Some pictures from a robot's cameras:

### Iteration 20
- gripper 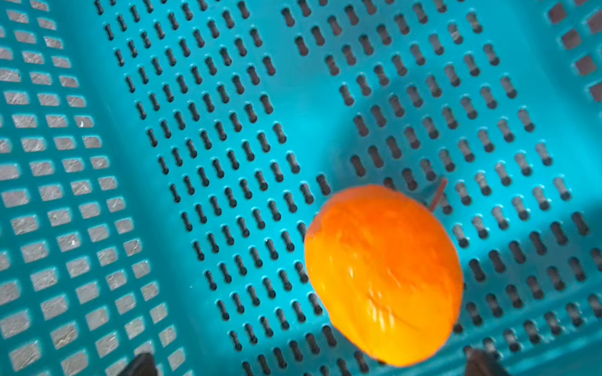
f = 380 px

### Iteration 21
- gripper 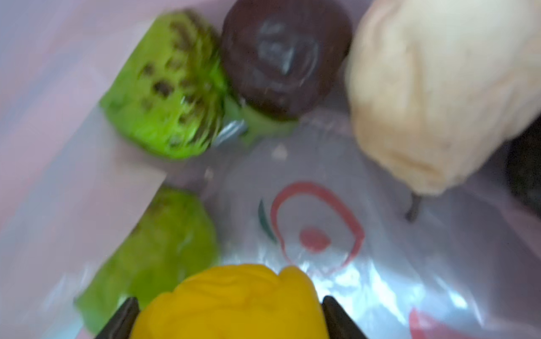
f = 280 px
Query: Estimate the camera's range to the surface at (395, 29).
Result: 100 mm.
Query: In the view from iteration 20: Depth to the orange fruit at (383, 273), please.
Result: 122 mm.
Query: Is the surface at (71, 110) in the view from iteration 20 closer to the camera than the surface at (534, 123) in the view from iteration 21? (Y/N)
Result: N.
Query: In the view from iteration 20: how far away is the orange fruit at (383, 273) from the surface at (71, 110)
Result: 162 mm.
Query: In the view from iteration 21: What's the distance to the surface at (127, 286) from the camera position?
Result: 122 mm.
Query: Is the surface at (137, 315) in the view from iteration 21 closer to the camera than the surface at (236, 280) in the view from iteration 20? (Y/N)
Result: Y.
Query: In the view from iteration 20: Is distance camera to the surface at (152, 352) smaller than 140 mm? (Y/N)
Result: N.
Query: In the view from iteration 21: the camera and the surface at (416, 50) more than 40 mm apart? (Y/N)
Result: Y.
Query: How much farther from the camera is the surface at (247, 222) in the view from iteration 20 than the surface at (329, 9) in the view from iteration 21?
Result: 75 mm.
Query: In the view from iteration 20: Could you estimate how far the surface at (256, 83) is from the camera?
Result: 187 mm.
